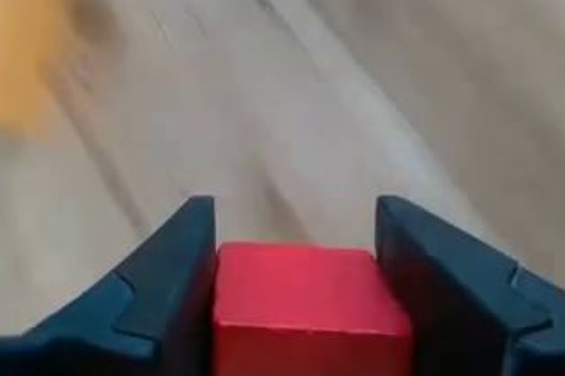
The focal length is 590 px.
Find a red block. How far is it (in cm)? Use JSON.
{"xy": [304, 333], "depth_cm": 7.6}
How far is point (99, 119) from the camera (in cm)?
21.5
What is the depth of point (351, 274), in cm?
9.4
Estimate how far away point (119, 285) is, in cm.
7.1
